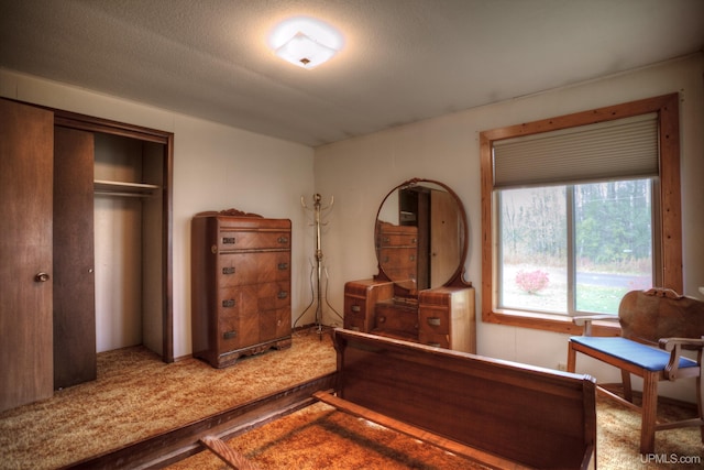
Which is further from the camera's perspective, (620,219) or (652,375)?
(620,219)

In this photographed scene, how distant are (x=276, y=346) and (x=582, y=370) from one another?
2.79m

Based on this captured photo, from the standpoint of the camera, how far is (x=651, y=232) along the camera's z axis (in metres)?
2.66

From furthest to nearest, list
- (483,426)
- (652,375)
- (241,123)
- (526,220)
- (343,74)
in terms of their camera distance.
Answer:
(241,123), (526,220), (343,74), (652,375), (483,426)

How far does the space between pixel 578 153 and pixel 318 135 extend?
2742 millimetres

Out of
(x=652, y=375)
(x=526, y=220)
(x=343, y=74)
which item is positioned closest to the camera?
(x=652, y=375)

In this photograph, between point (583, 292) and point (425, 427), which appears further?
point (583, 292)

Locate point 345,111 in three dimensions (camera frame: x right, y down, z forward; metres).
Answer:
(-0.06, -1.22, 3.53)

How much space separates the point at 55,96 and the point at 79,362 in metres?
2.17

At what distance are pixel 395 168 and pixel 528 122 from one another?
1.41 meters

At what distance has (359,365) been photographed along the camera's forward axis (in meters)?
2.14

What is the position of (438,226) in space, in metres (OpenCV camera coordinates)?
(0.86, -0.09, 3.57)

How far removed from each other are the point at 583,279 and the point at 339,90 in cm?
256

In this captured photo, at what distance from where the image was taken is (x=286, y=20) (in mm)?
2021

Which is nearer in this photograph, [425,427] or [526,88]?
[425,427]

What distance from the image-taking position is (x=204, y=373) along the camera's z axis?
126 inches

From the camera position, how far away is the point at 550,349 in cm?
298

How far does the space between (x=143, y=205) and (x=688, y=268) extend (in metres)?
4.91

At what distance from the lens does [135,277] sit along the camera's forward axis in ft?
13.0

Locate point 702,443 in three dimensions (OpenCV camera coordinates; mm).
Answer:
(2017, 1197, 2061)

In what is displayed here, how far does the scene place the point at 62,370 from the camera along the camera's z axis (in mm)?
2881

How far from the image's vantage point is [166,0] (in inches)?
73.1

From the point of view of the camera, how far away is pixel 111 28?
2.10 metres
